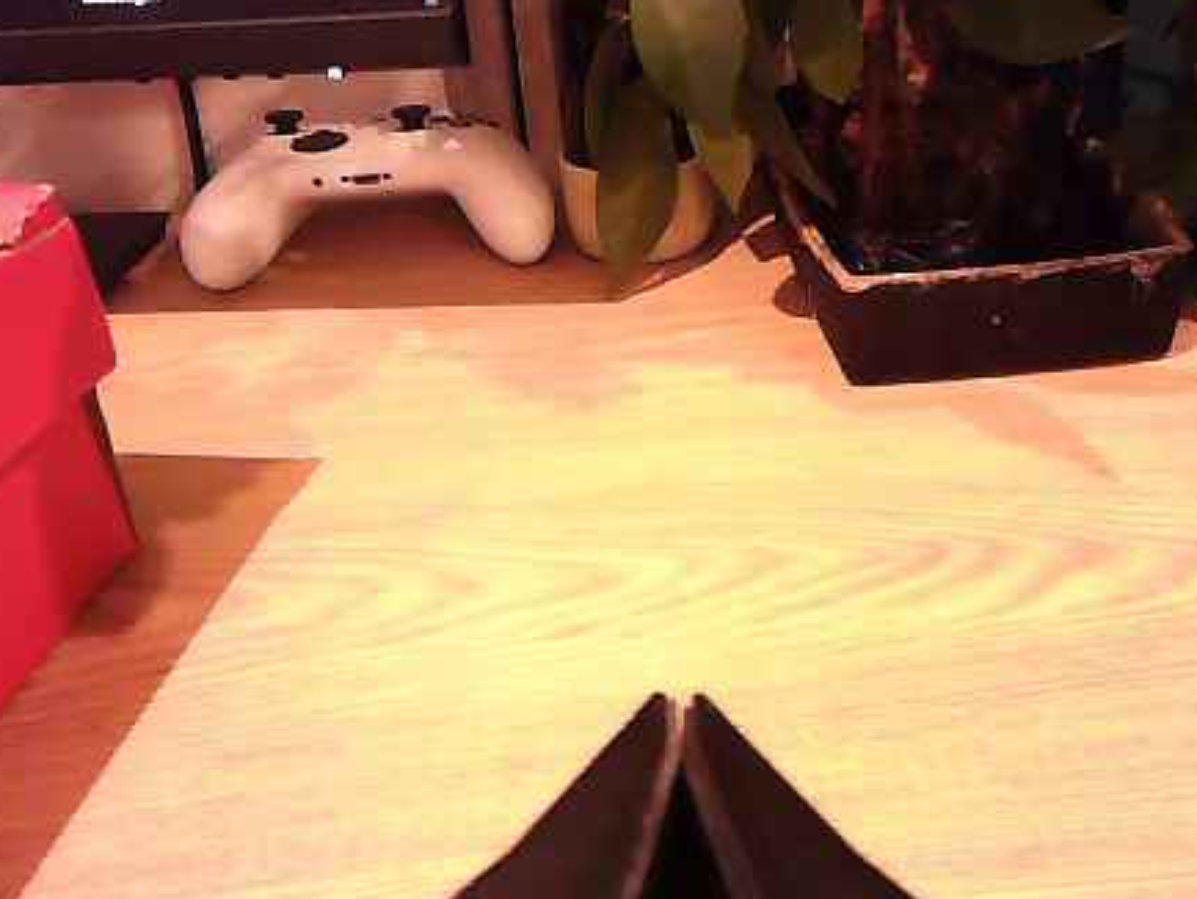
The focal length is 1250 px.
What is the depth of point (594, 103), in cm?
48.1
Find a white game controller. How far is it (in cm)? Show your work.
Location: (246, 210)
Edges: (190, 205), (539, 175)
Span in pixels = √((539 − 190)² + (205 − 175)²) = 350 px
Physical span ≈ 14.9 cm
Depth = focal length × physical span ÷ span in pixels = 1250 × 14.9 ÷ 350 = 53.2 cm
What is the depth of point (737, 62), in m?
0.401
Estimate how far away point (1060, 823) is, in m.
0.279
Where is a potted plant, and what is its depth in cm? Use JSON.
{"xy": [969, 238], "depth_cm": 49.6}
